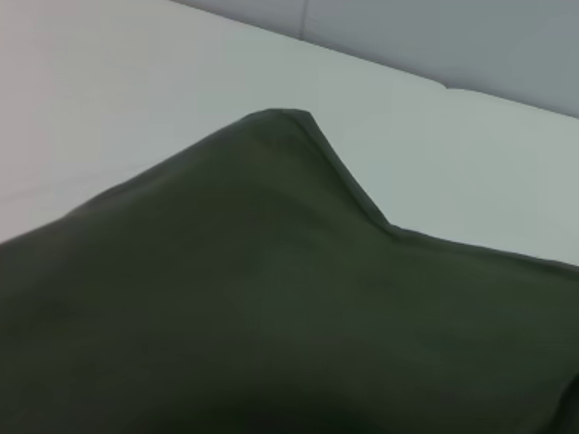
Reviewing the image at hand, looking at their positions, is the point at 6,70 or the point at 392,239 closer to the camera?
the point at 392,239

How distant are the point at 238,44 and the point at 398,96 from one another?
0.19m

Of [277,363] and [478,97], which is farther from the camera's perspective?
[478,97]

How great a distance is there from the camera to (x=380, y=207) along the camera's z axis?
557mm

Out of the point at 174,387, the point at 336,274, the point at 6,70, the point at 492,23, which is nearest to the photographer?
the point at 174,387

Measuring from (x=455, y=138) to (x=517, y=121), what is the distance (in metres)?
0.11

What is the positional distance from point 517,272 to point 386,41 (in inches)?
20.35

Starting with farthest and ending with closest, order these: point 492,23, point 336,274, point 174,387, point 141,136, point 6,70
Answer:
point 492,23, point 6,70, point 141,136, point 336,274, point 174,387

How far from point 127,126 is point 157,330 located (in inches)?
11.60

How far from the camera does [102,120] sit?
0.64m

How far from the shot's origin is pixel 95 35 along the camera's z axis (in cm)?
87.9

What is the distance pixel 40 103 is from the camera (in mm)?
656

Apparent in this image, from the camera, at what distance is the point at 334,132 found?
0.70m

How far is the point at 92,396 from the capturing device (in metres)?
0.33

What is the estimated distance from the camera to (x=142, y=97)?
0.71m

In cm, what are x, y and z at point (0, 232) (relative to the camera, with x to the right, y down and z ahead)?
(-13.9, 0.7, 45.5)

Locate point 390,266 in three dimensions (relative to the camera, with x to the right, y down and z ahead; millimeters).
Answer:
(50, 25, 453)

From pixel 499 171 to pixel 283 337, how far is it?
33.5cm

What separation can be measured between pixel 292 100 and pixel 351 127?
0.07 meters

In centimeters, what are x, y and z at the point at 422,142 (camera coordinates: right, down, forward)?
(10.2, -5.7, 70.4)

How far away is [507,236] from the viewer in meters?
0.54

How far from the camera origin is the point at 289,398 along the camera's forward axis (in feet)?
1.11

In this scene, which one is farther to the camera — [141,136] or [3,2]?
[3,2]
